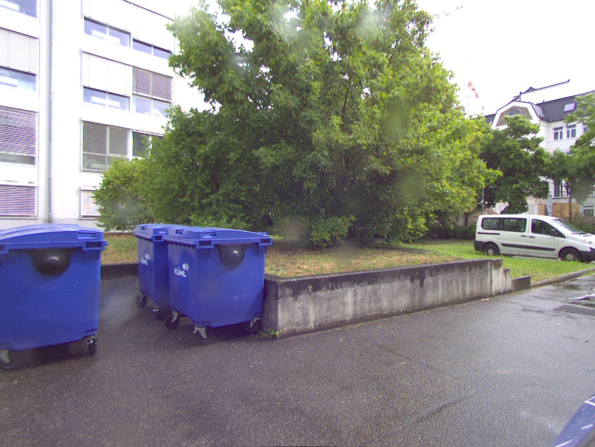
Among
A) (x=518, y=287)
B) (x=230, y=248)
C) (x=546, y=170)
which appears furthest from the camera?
(x=546, y=170)

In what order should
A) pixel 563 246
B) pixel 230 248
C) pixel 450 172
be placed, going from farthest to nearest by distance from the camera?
pixel 563 246, pixel 450 172, pixel 230 248

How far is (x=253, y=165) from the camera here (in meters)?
10.2

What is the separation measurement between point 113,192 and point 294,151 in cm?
910

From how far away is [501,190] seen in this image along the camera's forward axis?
2982 centimetres

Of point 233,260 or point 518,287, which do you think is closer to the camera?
point 233,260

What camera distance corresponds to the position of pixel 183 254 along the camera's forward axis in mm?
4607

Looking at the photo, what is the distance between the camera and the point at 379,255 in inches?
303

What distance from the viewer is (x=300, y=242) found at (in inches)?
353

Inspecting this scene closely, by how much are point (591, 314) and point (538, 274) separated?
23.5 metres

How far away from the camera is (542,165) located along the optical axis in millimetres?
28920

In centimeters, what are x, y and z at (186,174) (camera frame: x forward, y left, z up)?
(944, 283, 121)

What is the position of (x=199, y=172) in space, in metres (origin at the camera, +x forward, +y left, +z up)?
(9.85, 2.60, 1.30)

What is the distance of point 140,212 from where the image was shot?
14852mm

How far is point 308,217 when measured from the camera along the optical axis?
28.9ft

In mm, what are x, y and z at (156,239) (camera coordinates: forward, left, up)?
(5150, 1967, -214)

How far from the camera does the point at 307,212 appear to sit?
897cm

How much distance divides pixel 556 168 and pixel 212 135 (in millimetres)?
28479

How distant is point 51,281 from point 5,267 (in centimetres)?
39

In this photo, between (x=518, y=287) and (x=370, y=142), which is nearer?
(x=370, y=142)

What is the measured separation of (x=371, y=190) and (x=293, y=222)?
2.10 m

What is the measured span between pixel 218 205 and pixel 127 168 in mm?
6962
